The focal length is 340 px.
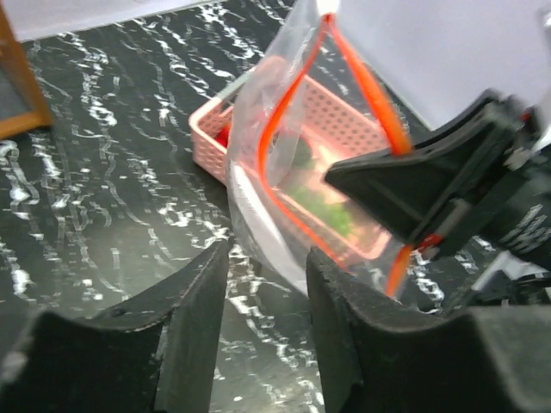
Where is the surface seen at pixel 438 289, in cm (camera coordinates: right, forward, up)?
(26.0, 51.4, -12.4)

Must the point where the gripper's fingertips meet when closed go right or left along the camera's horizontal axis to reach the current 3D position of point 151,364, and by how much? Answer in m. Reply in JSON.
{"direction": "left", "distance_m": 0.018}

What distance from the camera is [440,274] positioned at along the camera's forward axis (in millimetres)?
528

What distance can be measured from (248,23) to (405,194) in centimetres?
59.9

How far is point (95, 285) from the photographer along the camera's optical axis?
1.277 ft

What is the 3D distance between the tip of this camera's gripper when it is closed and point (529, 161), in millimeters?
137

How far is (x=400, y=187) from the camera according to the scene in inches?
8.83

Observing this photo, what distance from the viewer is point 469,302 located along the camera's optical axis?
514 millimetres

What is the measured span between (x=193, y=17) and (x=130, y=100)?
0.803ft

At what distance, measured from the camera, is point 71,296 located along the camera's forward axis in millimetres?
378

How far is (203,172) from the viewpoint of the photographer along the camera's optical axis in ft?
1.62

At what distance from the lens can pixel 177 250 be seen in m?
0.43

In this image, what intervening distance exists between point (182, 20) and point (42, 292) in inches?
20.80

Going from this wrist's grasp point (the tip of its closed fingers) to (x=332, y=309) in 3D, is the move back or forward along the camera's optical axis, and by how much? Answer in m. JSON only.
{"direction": "back", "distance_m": 0.066}

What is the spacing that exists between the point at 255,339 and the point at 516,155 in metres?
0.34

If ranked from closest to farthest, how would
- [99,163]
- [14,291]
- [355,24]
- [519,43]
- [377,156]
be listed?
[377,156], [14,291], [99,163], [519,43], [355,24]

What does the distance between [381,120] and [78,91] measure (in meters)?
0.47

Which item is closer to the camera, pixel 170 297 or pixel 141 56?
pixel 170 297

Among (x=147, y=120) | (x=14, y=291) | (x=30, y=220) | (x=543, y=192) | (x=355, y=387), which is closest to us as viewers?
(x=355, y=387)

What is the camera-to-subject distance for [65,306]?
37.1cm

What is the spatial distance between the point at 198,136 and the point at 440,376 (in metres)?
0.42

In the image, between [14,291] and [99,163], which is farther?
[99,163]

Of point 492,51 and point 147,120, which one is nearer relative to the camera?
point 147,120

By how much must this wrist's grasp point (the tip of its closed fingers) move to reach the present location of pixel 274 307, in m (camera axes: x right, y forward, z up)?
(0.008, 0.285, -0.108)

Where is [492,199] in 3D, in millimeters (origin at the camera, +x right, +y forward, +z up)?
(124, 185, 5)

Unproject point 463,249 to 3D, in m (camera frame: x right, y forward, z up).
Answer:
(0.328, 0.564, -0.069)

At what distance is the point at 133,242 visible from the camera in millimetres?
423
